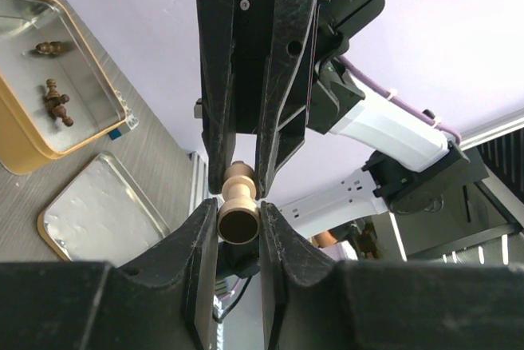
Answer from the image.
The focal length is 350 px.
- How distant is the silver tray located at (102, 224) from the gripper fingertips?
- 34.8 cm
